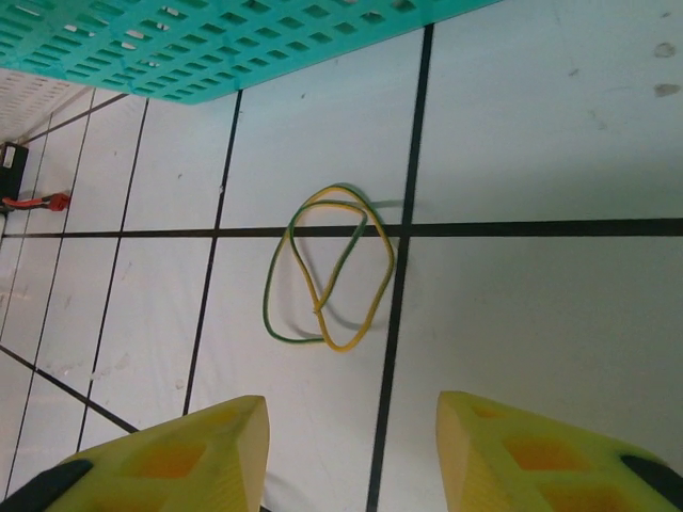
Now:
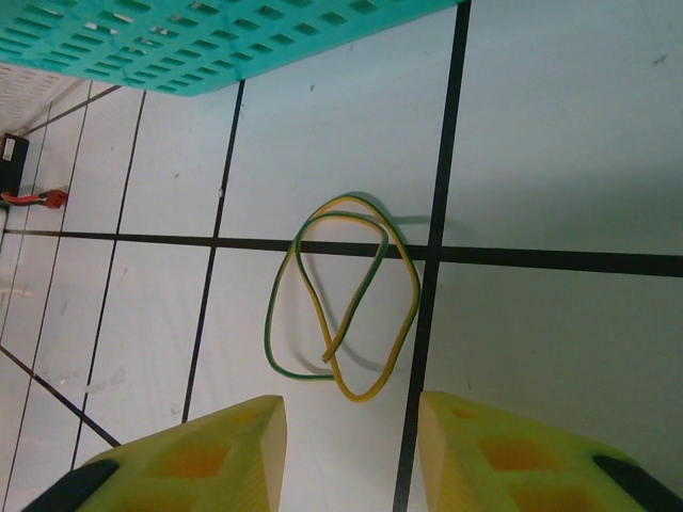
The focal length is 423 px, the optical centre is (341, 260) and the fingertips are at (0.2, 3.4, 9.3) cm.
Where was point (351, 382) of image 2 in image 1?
[335, 337]
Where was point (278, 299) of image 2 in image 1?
[274, 278]
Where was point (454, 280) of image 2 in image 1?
[422, 251]
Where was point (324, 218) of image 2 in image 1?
[315, 206]
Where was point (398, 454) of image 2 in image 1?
[377, 402]
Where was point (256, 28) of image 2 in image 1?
[255, 44]
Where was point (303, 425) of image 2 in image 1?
[296, 382]
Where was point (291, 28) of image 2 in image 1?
[285, 45]
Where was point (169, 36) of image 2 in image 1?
[179, 51]
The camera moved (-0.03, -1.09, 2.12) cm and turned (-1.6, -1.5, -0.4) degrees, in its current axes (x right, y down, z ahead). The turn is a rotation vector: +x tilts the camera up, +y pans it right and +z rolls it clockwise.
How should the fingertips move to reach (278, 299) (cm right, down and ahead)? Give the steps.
Same point in image 1: (274, 278)
Lens distortion: small
Corrected for the turn = (274, 278) rotated by (1.6, 1.5, 0.4) degrees = (285, 266)
Shift in y = 266 - 299 = -33 px
Pixels from centre = 266 - 260 = 6 px
Depth = (focal length * move down - pixels from centre * move ahead) / shift = (423 * (-1.09) - 6 * 2.12) / (-33) = (-461.07 - 12.72) / (-33) = -473.79 / (-33) = 14.4 cm
Right of the camera = (x - centre x) * depth / focal length = (278 - 341) * 14.4 / 423 = -2.1 cm
Down from the camera = (y - centre y) * depth / focal length = (299 - 260) * 14.4 / 423 = 1.3 cm
From the fingertips = (right, down, depth) - fingertips = (-2.1, 1.3, 14.4) - (0.2, 3.4, 9.3) = (-2.3, -2.1, 5.1) cm
Would closing now pinch that exact spot? no
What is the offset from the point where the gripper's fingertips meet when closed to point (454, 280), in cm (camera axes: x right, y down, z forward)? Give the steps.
Same point in image 1: (422, 251)
Lens distortion: small
Corrected for the turn = (422, 251) rotated by (1.6, 1.5, 0.4) degrees = (434, 240)
Shift in y = 240 - 280 = -40 px
Pixels from centre = 240 - 260 = -20 px
Depth = (focal length * move down - pixels from centre * move ahead) / shift = (423 * (-1.09) - (-20) * 2.12) / (-40) = (-461.07 - (-42.4)) / (-40) = -418.67 / (-40) = 10.5 cm
Right of the camera = (x - centre x) * depth / focal length = (454 - 341) * 10.5 / 423 = 2.8 cm
Down from the camera = (y - centre y) * depth / focal length = (280 - 260) * 10.5 / 423 = 0.5 cm
From the fingertips = (right, down, depth) - fingertips = (2.8, 0.5, 10.5) - (0.2, 3.4, 9.3) = (2.6, -2.9, 1.2) cm
Would closing now pinch that exact spot? no
